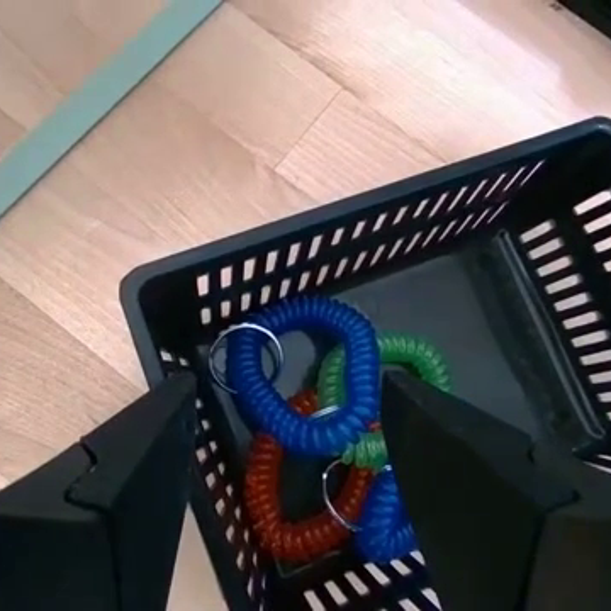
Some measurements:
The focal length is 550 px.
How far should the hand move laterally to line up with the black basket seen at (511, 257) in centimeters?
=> 8.9 right
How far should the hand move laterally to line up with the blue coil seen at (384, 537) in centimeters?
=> 3.0 right
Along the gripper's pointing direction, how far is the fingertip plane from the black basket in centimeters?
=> 10.4
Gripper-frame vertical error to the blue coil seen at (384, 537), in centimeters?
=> 6.3 down
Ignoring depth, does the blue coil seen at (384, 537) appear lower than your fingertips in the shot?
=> yes
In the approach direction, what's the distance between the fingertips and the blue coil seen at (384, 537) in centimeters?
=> 2.9
